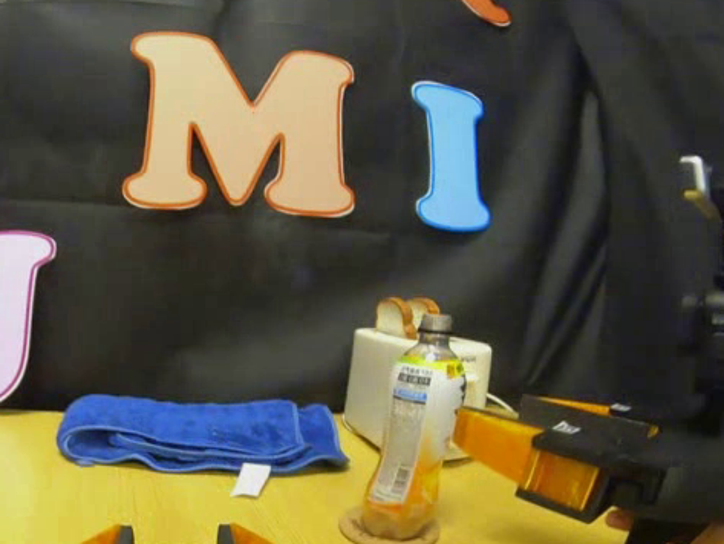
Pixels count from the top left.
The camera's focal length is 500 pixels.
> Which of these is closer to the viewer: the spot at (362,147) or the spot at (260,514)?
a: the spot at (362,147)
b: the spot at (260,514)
b
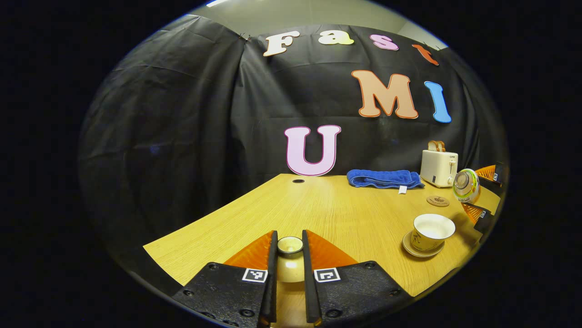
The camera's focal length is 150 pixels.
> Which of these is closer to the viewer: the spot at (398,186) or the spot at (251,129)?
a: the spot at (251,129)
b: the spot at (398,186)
b
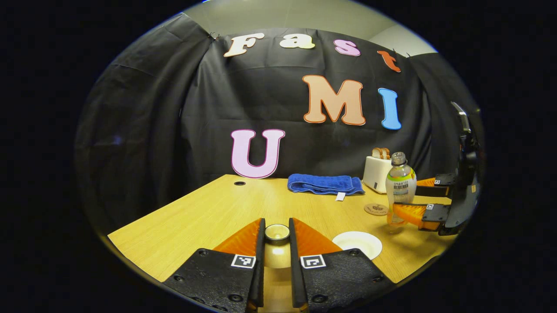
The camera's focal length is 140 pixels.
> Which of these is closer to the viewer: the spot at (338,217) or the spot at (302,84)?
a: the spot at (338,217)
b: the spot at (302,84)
a
